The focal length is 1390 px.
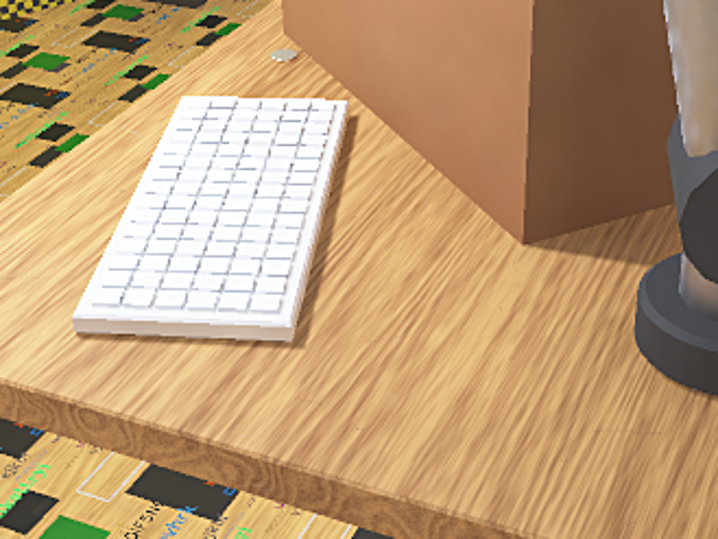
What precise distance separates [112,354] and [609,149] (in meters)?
0.338

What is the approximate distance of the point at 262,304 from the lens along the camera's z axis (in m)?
0.813

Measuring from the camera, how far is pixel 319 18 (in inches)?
43.95

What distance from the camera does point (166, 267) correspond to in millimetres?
855

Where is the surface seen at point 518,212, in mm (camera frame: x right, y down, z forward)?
(102, -36, 889)

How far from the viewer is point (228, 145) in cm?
98.7

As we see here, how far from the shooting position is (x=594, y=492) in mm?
696

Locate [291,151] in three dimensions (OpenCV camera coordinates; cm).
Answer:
(-4.8, -8.3, 97.6)

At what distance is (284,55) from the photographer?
3.791 ft

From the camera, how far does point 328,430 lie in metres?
0.741

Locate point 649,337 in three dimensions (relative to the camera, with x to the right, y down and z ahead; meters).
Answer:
(0.161, 0.037, 0.773)

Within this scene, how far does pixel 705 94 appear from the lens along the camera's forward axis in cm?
69.1

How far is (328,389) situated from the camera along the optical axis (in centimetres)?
77.1
